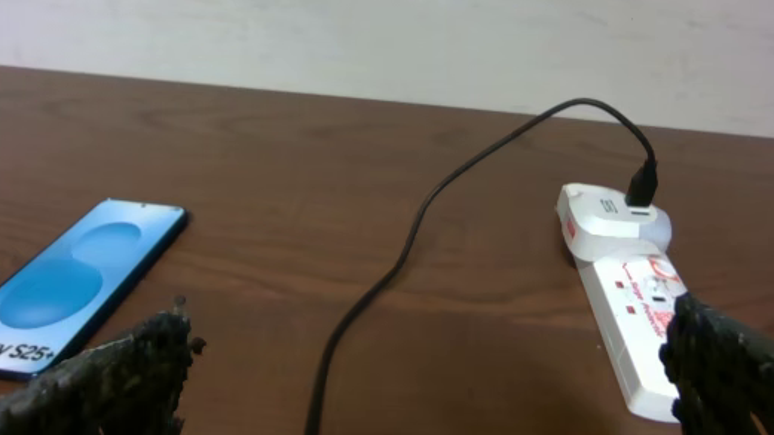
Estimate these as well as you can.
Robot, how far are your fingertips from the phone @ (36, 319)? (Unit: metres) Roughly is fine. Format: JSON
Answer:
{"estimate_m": 0.29}
